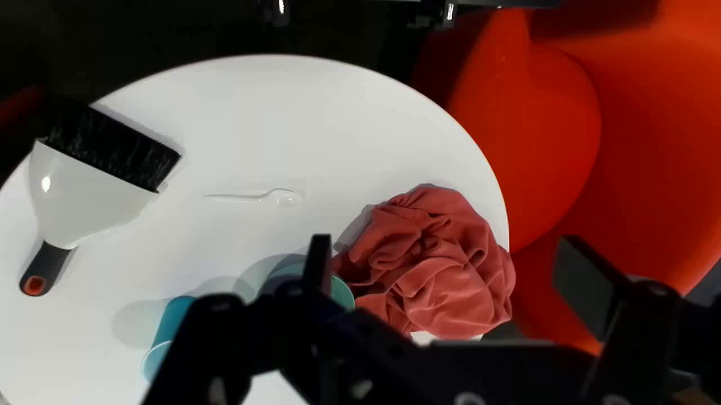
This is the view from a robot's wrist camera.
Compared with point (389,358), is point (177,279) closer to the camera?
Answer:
No.
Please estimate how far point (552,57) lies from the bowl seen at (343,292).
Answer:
Looks like 28.4 inches.
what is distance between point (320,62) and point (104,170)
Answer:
About 12.5 inches apart.
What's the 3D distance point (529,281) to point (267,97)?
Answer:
37.2 inches
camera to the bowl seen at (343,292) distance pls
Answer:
Estimated at 27.7 inches.
